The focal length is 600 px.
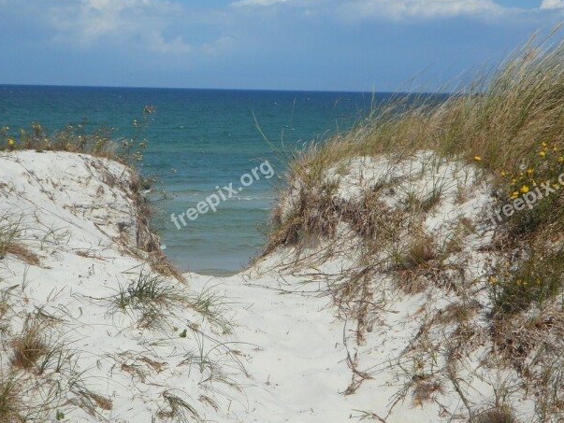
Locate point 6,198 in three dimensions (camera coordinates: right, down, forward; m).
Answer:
(-2.52, -0.12, 5.40)

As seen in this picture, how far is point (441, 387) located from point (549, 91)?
11.4ft

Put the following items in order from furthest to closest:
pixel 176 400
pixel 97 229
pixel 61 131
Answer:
pixel 61 131 > pixel 97 229 > pixel 176 400

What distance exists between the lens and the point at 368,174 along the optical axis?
6116 mm

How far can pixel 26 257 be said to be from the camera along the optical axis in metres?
4.51

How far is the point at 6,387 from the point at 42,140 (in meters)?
4.47

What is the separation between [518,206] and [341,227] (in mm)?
1649

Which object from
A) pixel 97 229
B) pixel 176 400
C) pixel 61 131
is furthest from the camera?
pixel 61 131

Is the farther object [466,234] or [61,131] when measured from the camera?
[61,131]

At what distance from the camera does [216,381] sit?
397cm

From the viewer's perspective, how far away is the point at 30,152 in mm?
6564

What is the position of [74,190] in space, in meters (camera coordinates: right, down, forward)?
(-2.25, -0.23, 6.43)

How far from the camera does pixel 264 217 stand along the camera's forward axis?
12.9 metres

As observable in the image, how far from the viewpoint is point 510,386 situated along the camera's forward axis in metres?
3.87

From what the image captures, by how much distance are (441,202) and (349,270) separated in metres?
1.03

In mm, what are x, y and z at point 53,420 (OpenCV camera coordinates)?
(-1270, 1167, 3275)

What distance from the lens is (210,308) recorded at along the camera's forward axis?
190 inches

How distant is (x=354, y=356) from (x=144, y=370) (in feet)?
5.18

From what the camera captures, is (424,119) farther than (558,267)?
Yes

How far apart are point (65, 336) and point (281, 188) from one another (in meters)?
3.72

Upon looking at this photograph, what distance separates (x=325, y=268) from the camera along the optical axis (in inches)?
226

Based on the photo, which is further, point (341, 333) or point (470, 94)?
point (470, 94)

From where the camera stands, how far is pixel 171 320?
4.39 m
